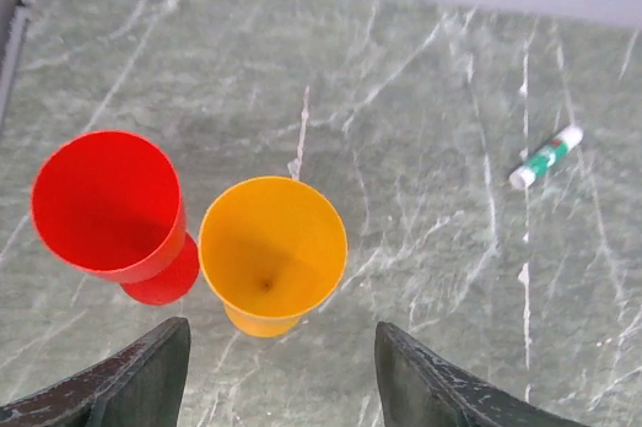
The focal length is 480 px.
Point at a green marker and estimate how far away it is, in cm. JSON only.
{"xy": [566, 140], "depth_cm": 45.7}
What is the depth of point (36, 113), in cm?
44.8
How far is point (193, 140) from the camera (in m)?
0.453
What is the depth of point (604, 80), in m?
0.493
